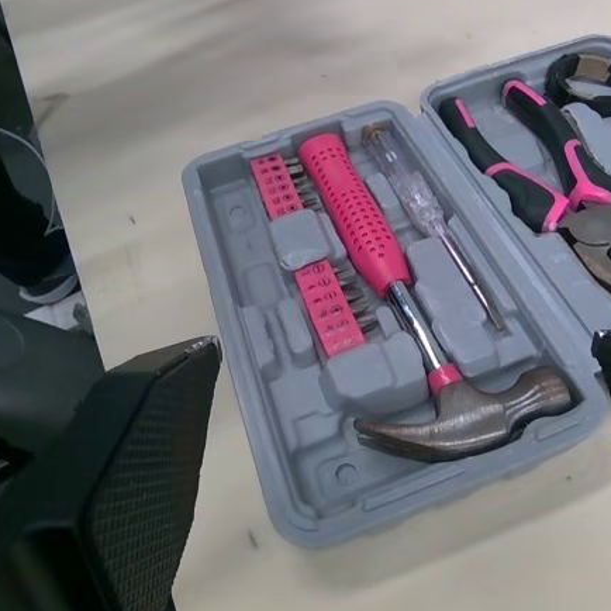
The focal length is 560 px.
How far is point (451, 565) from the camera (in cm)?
17.6
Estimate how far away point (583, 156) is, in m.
0.259
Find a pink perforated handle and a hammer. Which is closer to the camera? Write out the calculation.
Pink perforated handle: at (362, 227), depth ≈ 24.6 cm
Hammer: at (475, 421), depth ≈ 19.4 cm
Comparison: 19.4 < 24.6
Answer: hammer
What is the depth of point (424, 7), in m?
0.380
